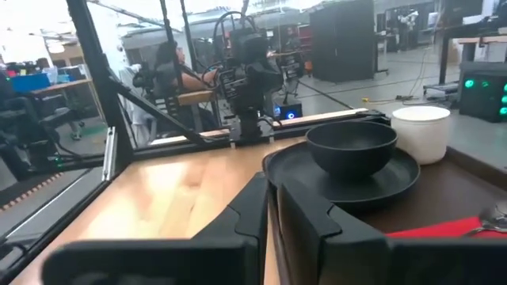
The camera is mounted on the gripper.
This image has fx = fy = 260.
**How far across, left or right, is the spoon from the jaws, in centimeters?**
right 29.2

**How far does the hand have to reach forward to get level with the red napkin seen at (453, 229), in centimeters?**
15.3

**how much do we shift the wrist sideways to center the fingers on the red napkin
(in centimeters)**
right 22.9

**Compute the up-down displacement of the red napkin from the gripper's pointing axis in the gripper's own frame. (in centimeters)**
down 14.8

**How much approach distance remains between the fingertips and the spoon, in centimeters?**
17.2

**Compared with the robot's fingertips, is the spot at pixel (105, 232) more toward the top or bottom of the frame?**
bottom

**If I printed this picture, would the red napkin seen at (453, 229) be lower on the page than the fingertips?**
yes

